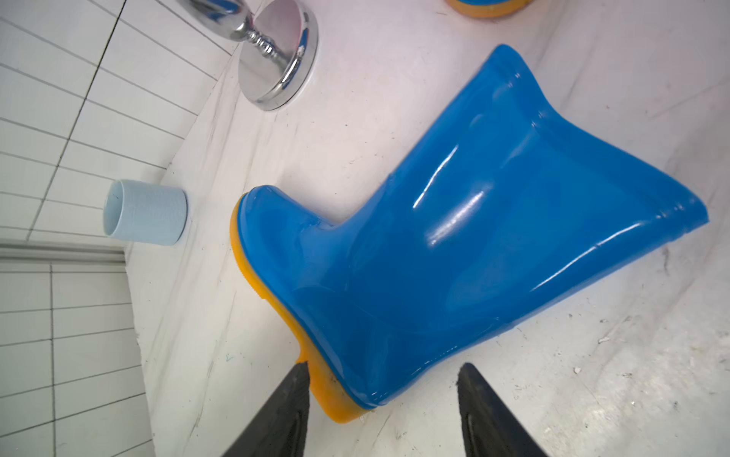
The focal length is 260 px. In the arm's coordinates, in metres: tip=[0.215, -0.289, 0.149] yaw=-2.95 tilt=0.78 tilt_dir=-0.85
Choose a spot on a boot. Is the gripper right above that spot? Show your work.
Boot: at (513, 208)
Where the gripper would land: (439, 323)
Offset right in the image ≈ 0.058 m
Offset up in the image ≈ 0.078 m
Image right, in the arm's axes = (cos(yaw), sin(yaw)) = (cos(-2.95), sin(-2.95)) = (-0.982, -0.190)
Image up, in the arm's axes = (-sin(yaw), cos(yaw)) = (0.190, -0.982)
Move = offset right × image right + offset up × image up = 0.058 × (-0.982, -0.190) + 0.078 × (0.190, -0.982) = (-0.042, -0.088) m
Target = tip + move = (0.215, -0.289) + (-0.042, -0.088) = (0.173, -0.377) m
Distance to move = √((-0.042)² + (-0.088)²) = 0.098 m
Lined up (within 0.02 m)? 0.098 ≥ 0.02, so no
